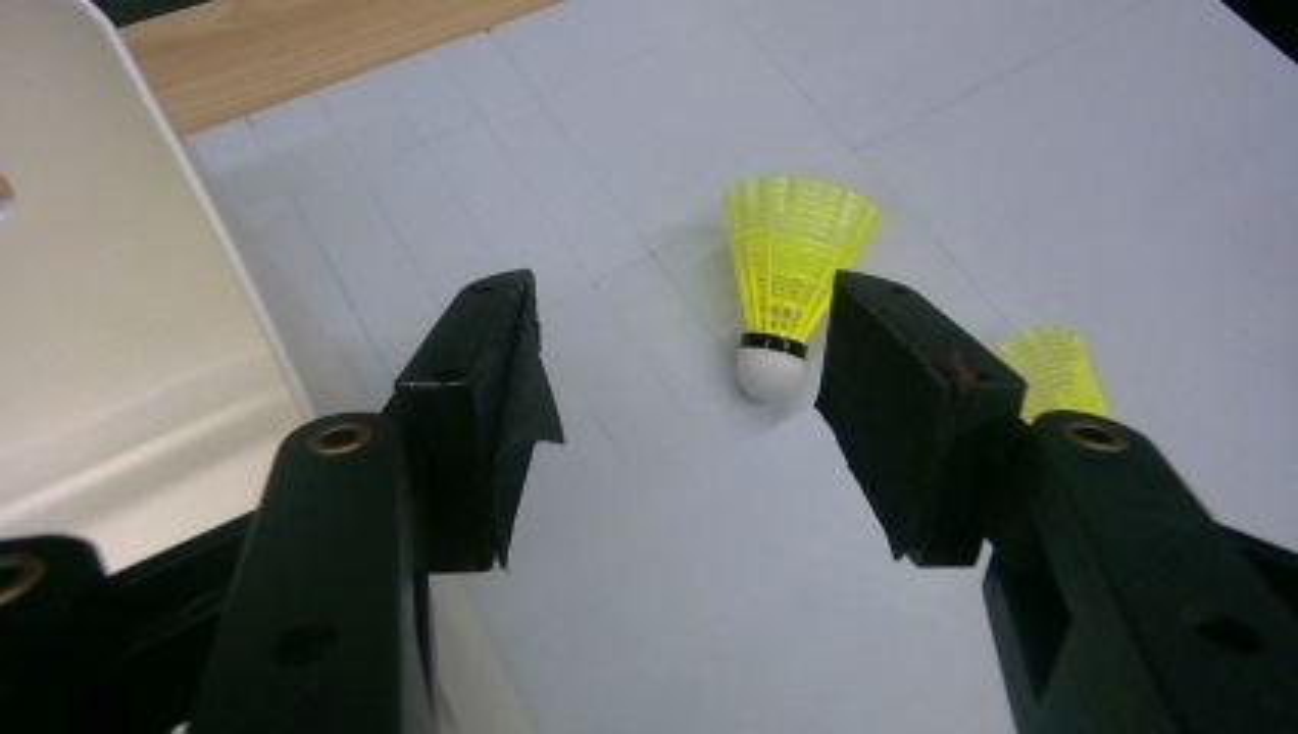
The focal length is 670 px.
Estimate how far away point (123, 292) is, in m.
0.20
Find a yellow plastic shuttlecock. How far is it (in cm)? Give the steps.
Location: (803, 221)
Endpoints: (803, 178), (803, 371)
Apparent size = 371 − 178 = 193 px
True size ≈ 7.2 cm
Depth = focal length × true size / apparent size = 670 × 7.2 / 193 = 25.0 cm
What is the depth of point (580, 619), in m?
0.23
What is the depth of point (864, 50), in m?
0.35
